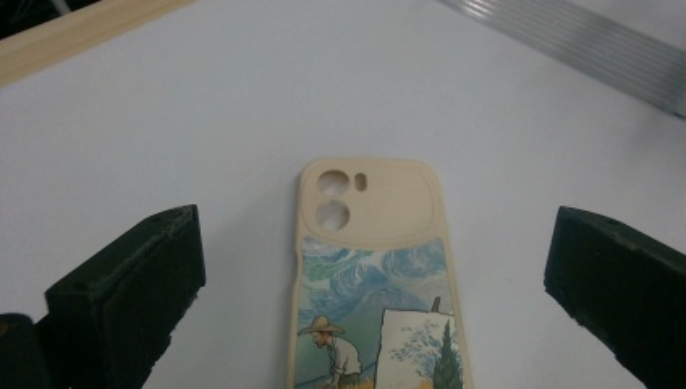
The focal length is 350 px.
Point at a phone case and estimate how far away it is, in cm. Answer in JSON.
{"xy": [369, 268], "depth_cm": 18.1}
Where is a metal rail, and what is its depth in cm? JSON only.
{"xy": [584, 39], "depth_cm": 30.9}
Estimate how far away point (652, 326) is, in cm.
6.0
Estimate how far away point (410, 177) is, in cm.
21.2
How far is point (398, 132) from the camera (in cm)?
24.3
